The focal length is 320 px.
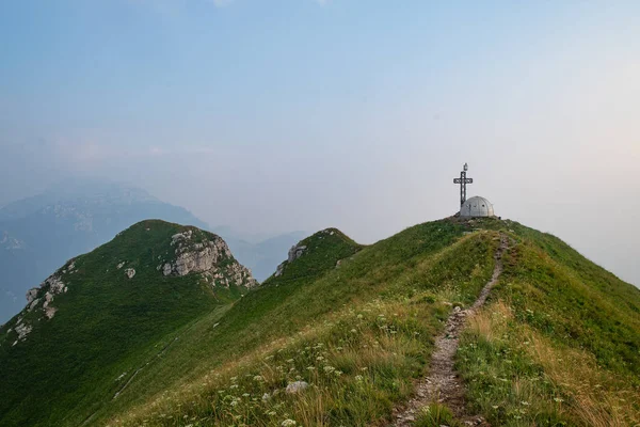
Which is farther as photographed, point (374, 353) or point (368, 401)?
point (374, 353)

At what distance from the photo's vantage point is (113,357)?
56.7m

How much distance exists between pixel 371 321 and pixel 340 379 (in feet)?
13.2

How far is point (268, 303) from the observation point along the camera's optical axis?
43.4 m

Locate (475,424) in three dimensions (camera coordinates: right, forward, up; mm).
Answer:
(2984, 6059, -4050)

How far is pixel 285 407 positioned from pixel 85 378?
63115 mm

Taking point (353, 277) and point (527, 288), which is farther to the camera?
point (353, 277)

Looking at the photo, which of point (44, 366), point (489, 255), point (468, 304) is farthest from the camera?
point (44, 366)

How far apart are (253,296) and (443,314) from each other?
39.6 m

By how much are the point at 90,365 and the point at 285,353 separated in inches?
2461

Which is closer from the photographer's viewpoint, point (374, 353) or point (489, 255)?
point (374, 353)

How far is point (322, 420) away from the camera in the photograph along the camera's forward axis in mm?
6152

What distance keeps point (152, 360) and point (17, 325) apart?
46843 millimetres

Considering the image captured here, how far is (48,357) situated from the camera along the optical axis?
57938 millimetres

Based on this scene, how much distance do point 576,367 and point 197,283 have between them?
81.2m

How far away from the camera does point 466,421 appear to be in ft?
20.2

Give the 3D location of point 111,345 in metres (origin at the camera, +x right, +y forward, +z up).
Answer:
(-39.74, 60.06, -25.11)

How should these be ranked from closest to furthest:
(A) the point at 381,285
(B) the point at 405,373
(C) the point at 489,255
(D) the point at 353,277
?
(B) the point at 405,373 → (C) the point at 489,255 → (A) the point at 381,285 → (D) the point at 353,277

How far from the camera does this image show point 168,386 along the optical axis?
90.9 feet

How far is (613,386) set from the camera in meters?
8.70

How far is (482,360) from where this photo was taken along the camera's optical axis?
8.40 meters

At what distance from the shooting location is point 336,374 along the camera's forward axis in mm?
8062

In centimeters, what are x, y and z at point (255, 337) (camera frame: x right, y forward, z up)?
(-582, 2842, -1121)
